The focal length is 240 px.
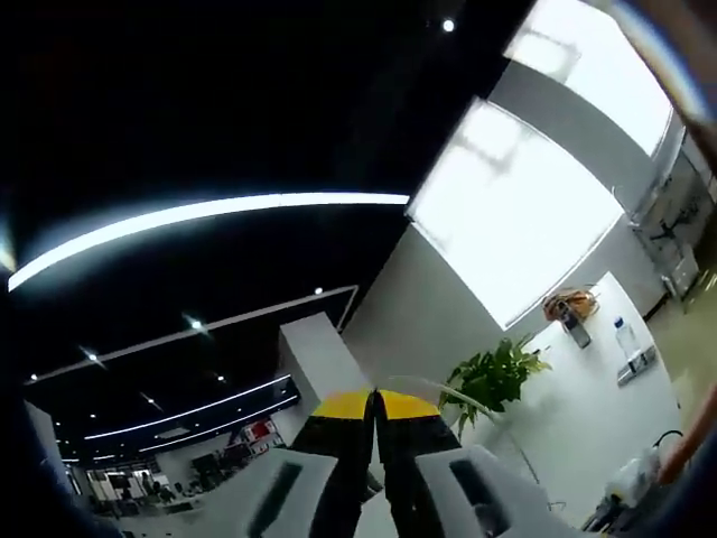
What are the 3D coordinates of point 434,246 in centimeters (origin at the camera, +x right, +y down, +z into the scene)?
(73.2, -42.3, 258.4)

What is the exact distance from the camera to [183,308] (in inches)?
79.57

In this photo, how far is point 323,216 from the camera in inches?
91.26

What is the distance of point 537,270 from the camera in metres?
1.79

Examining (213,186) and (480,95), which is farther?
(480,95)

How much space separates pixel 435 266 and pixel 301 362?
201.5 centimetres

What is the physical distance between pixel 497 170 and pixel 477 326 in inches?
64.42

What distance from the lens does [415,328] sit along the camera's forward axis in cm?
301.5

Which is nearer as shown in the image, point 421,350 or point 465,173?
point 465,173

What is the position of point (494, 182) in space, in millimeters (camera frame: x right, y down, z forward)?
(1208, -977, 1900)

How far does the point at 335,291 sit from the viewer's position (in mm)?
3331

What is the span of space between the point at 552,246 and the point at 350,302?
2.94 meters

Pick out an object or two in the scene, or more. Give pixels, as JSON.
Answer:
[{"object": "thin white cable", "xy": [465, 399]}]

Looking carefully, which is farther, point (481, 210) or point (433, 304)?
point (433, 304)

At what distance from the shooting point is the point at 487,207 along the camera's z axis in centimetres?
203.4

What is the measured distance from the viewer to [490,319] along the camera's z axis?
2.24m

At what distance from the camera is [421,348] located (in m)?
2.98

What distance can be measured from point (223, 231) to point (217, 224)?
0.09 metres
